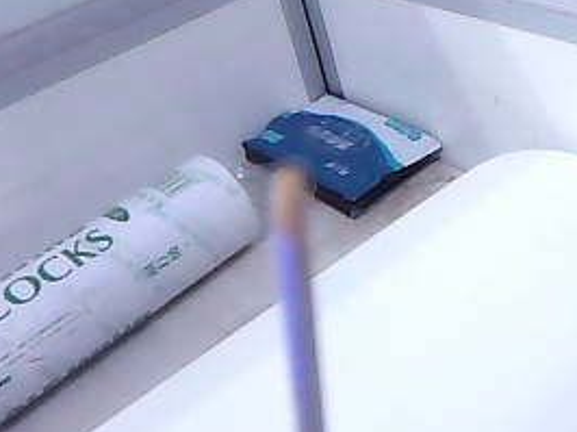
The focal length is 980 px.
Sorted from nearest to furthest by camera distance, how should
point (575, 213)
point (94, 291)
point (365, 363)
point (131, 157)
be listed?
point (365, 363), point (575, 213), point (94, 291), point (131, 157)

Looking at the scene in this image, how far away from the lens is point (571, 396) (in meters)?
0.42

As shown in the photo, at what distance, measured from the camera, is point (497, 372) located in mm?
446

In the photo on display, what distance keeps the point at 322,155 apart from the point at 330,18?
0.11 meters

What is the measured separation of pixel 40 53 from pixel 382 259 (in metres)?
0.27

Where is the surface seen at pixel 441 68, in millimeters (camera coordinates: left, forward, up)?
(-102, 655, 100)

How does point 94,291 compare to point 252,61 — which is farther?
point 252,61

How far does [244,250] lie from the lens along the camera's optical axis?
2.233ft

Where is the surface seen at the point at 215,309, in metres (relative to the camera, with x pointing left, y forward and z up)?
(0.044, 0.638, -0.058)

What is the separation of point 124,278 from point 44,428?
0.304 feet

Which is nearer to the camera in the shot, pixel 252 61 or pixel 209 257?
pixel 209 257

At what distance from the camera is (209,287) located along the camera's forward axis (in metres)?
0.66

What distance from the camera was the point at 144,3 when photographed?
2.243 ft

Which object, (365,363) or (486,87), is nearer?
(365,363)

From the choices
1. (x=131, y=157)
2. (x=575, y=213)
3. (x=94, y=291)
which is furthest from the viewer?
(x=131, y=157)

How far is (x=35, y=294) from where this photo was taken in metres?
0.59

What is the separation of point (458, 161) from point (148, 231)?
222mm

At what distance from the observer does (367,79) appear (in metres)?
0.74

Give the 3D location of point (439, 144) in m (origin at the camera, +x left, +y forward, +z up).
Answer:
(-0.108, 0.705, 0.052)

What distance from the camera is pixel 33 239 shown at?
693 mm

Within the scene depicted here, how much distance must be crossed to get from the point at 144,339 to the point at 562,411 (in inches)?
11.75

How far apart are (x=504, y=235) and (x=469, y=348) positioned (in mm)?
88

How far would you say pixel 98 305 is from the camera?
60.3 centimetres
